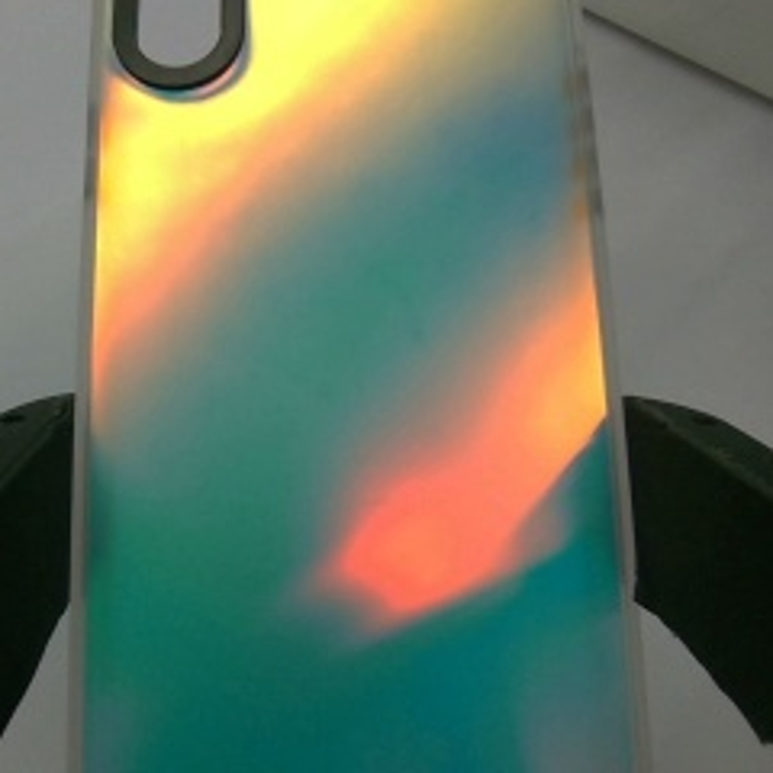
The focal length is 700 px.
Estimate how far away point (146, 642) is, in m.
0.077
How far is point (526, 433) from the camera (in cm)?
8.3
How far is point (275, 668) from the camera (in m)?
0.077
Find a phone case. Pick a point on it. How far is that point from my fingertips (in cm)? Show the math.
Where the fingertips would meet: at (349, 433), depth ≈ 11.4 cm
Phone case: at (349, 607), depth ≈ 7.9 cm
Ahead = object depth - fingertip depth = 7.9 - 11.4 = -3.5 cm
Right of the fingertips ≈ -0.3 cm
Down from the fingertips ≈ 1.7 cm
Total distance = sqrt(ahead^2 + right^2 + down^2) = sqrt((-3.5)^2 + (-0.3)^2 + 1.7^2) = 3.9 cm
